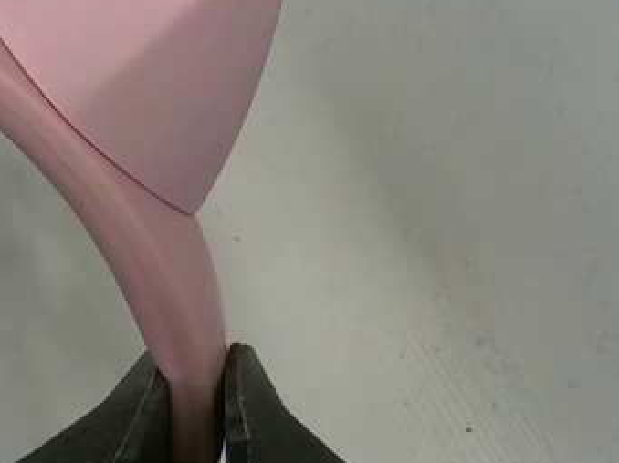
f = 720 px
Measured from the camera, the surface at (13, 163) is 15.8 inches away.
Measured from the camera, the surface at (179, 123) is 4.4 inches away.
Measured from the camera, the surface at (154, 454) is 3.9 inches away.
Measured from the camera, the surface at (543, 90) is 15.4 inches away.
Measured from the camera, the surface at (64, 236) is 15.3 inches away.
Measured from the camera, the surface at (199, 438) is 4.7 inches away.
